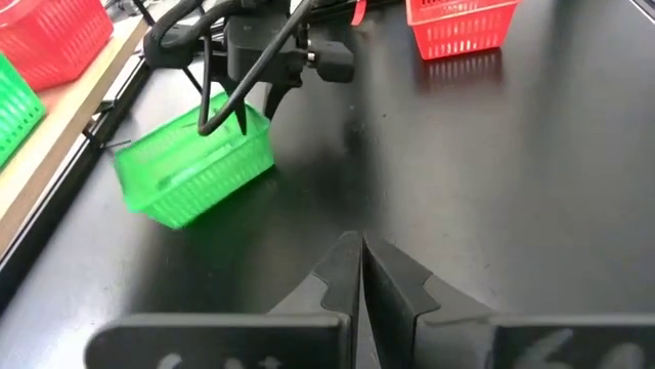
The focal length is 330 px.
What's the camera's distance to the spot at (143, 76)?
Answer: That's 685mm.
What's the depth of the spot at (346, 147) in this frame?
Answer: Estimated at 397mm.
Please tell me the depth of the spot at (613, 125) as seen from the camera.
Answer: It's roughly 325mm from the lens.
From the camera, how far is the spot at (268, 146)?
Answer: Approximately 372mm.
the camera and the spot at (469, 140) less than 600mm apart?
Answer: yes
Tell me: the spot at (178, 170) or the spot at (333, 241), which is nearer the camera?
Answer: I'd say the spot at (333, 241).
